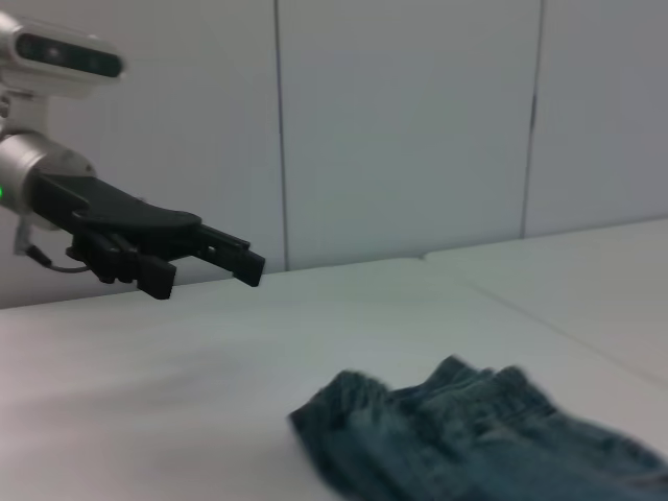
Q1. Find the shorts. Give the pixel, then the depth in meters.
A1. column 480, row 437, 0.450 m

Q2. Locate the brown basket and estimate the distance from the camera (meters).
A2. Brown basket not visible.

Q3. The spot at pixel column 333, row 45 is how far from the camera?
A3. 0.779 m.

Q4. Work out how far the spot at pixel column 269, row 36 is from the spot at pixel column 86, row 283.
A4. 0.366 m.

